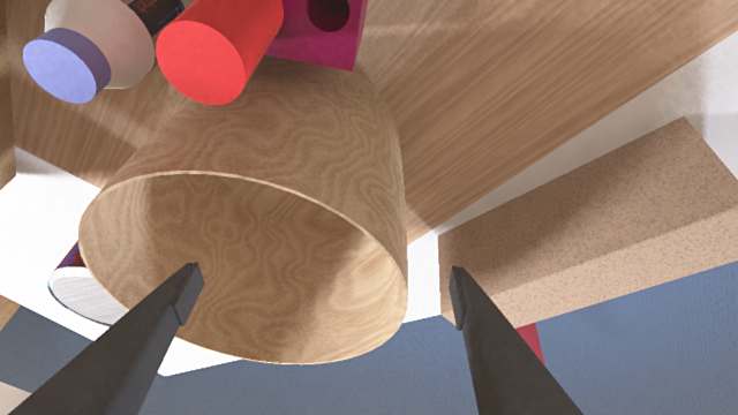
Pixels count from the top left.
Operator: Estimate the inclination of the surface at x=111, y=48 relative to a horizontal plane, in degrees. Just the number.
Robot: 61
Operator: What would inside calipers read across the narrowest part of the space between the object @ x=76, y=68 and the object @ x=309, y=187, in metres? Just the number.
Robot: 0.022
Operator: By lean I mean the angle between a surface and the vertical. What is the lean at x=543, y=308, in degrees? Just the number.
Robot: 90
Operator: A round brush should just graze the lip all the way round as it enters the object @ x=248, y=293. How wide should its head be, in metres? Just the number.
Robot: 0.171
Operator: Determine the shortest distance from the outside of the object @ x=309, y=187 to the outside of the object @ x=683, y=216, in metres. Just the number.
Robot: 0.066
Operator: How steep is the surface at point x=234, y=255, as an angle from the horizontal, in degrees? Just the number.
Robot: 86
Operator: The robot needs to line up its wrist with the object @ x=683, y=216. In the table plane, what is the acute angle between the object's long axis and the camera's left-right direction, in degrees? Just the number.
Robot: 43
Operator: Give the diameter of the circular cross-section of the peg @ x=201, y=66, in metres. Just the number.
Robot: 0.032
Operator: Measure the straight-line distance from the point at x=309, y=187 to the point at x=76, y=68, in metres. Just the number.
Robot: 0.117
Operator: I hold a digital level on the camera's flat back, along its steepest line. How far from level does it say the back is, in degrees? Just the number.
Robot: 45
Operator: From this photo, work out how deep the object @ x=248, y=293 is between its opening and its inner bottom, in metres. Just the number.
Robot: 0.129
